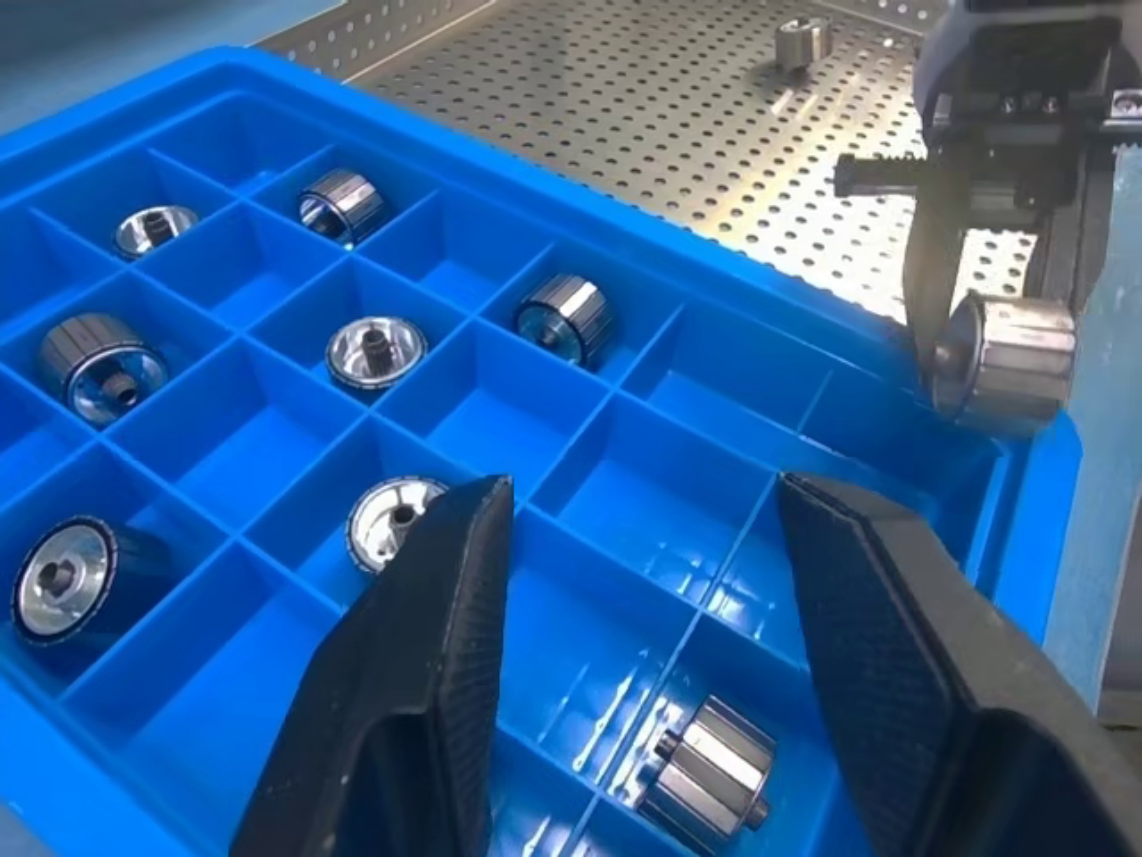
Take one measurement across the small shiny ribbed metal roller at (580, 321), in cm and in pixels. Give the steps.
Physical size ≈ 3.4 cm
Edge pixels: (529, 296), (609, 336)
Size in pixels = √((609 - 529)² + (336 - 296)²) = 89 px
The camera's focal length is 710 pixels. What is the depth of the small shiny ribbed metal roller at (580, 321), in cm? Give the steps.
Distance from the camera = focal length · physical size / size in pixels = 710 · 3.4 / 89 = 27.1 cm
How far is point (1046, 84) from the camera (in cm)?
18.6
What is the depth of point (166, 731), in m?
0.185
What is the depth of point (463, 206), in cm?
28.3
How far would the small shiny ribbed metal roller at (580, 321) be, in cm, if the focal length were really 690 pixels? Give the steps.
Distance from the camera = focal length · physical size / size in pixels = 690 · 3.4 / 89 = 26.4 cm
